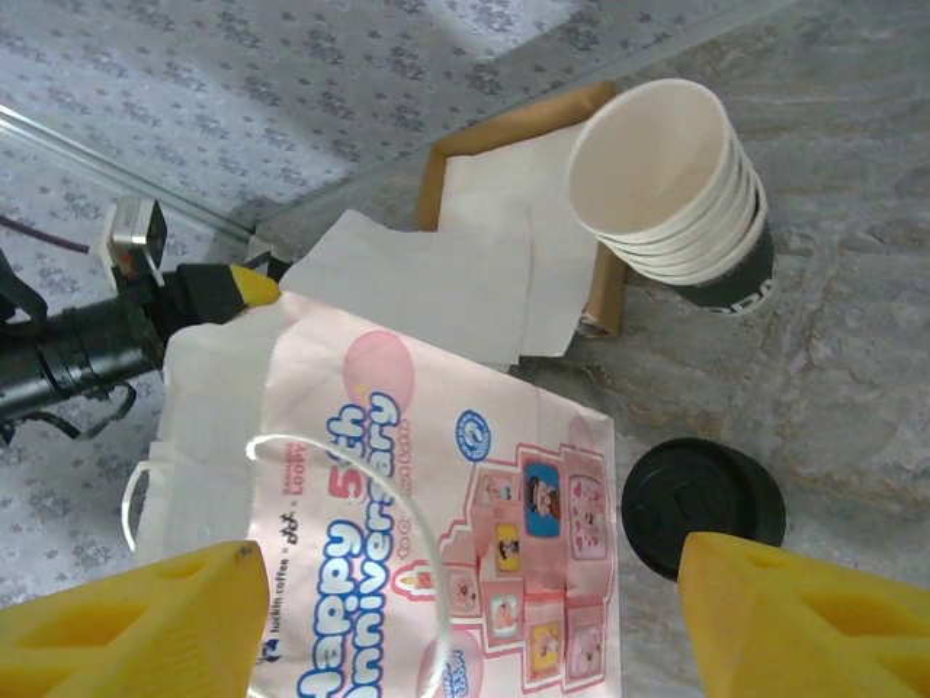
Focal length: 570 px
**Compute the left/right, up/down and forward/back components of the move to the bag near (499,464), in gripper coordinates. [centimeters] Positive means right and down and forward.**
(1.8, 12.7, 19.8)

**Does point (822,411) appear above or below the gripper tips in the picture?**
Above.

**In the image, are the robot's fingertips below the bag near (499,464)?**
Yes.

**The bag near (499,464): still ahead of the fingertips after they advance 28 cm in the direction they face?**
No.

